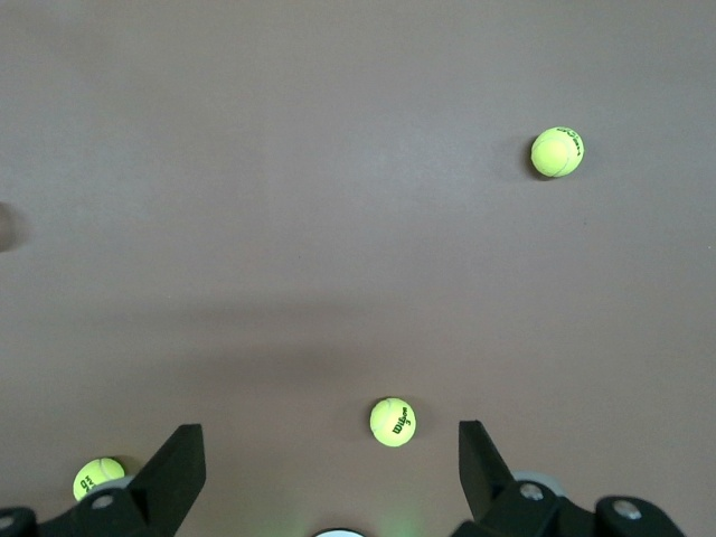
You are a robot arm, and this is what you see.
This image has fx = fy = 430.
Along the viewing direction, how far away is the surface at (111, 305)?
66.1 cm
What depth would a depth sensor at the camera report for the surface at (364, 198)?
63.6 cm
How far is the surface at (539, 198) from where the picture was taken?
63.2 cm
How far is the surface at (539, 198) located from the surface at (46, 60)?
74.2 cm
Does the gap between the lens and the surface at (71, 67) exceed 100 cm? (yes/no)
No
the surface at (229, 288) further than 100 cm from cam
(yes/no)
No
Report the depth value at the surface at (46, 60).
61.9 cm
